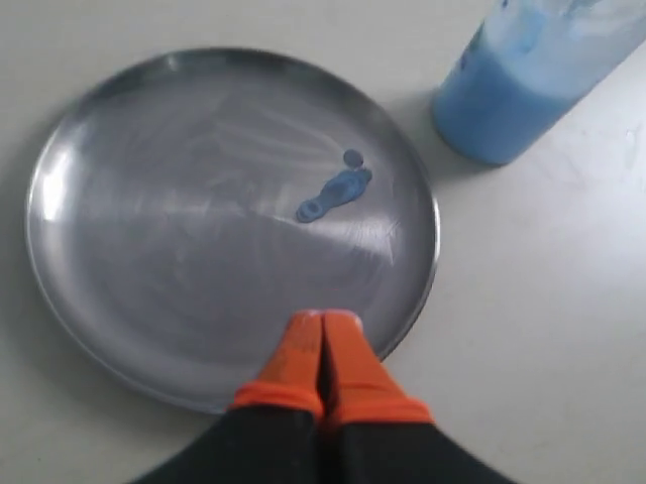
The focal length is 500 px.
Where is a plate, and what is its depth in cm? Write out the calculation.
Position in the image: (203, 212)
Edges: (38, 284), (419, 158)
Span in the image = sqrt((419 - 38)^2 + (284 - 158)^2) = 401 px
Actual span: about 25.8 cm
Depth = focal length * actual span / span in the image = 500 * 25.8 / 401 = 32.2 cm
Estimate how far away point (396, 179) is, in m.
0.37
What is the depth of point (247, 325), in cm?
30.3
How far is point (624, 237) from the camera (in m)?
0.39
